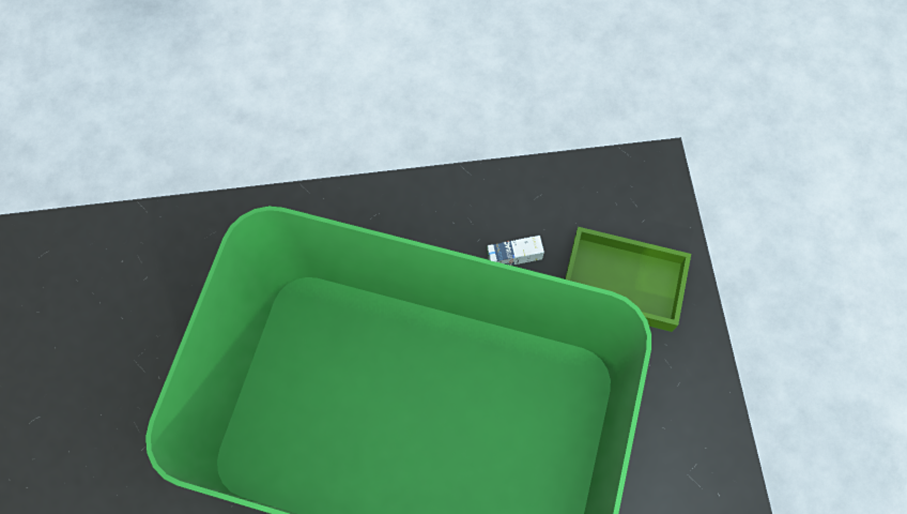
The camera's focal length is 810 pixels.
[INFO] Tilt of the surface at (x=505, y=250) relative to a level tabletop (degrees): 0 degrees
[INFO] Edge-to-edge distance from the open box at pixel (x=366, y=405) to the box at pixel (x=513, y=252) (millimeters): 58 mm
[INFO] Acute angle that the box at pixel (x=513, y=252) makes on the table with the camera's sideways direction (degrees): 11 degrees
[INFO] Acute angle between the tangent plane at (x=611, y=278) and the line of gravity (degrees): 90 degrees
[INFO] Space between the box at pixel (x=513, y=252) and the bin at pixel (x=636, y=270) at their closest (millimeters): 30 mm
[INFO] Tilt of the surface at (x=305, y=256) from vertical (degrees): 0 degrees
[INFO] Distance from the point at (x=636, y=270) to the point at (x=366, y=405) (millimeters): 330 mm
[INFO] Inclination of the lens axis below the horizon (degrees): 70 degrees
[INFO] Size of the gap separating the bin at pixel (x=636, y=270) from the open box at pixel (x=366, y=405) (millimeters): 39 mm
